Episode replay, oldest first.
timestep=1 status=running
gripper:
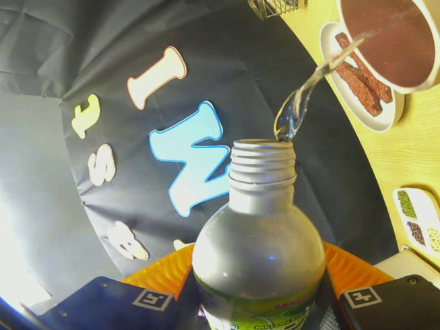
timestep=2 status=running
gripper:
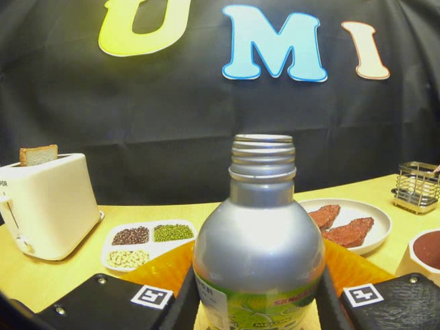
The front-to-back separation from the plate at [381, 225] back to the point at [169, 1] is 16.6 cm.
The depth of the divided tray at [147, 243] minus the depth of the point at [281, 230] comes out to 22.5 cm.
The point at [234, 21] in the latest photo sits 48.4 cm from the camera.
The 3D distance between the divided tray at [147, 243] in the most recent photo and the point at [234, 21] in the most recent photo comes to 62.8 cm.
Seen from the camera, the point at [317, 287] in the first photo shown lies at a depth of 8.4 cm.
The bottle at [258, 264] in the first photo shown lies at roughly 8.0 cm from the camera.
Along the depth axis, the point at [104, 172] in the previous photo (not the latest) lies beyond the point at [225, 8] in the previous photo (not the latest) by 26.0 cm.
